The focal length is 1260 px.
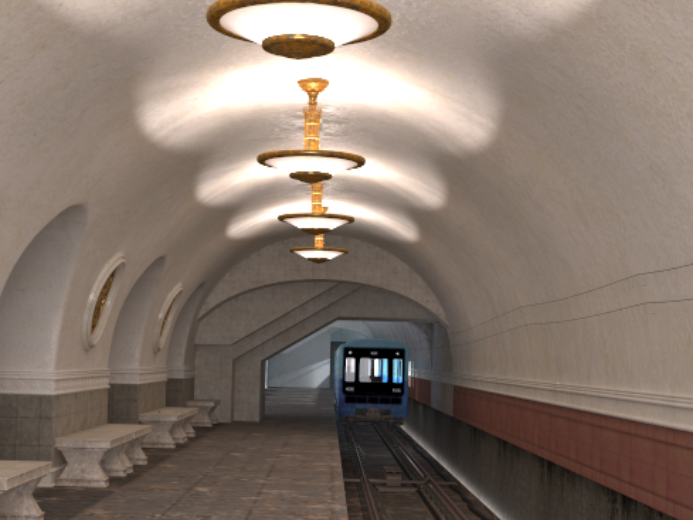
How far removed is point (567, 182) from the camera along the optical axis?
35.7 feet

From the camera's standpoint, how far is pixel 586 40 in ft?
25.9

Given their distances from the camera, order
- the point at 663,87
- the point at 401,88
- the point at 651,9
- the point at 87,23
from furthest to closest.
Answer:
the point at 401,88, the point at 87,23, the point at 663,87, the point at 651,9

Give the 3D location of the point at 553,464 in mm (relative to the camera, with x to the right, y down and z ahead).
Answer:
(2512, 2483, 15349)

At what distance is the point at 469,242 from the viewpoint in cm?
1756

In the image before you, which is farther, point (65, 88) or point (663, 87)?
point (65, 88)

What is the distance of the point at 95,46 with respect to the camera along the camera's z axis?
8.67 metres

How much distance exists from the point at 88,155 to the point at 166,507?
3.37 meters

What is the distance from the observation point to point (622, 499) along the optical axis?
1175 centimetres

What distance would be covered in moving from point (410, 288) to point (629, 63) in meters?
18.4

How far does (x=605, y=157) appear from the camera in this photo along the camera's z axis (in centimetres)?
946

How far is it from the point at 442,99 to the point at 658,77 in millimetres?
4011

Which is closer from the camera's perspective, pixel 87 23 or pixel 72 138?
pixel 87 23

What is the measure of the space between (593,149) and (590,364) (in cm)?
374

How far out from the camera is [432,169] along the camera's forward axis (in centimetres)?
1480

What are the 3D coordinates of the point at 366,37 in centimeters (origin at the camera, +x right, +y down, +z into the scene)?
(11, -125, 708)

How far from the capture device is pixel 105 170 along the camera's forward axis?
38.7ft

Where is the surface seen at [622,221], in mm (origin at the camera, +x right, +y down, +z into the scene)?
(2181, -301, 10034)

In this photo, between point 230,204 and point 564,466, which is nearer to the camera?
point 564,466

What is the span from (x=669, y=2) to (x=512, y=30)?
2.08m

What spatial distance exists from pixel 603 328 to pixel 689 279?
309 cm

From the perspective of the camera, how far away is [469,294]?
818 inches

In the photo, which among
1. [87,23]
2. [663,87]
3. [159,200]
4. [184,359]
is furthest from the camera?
[184,359]
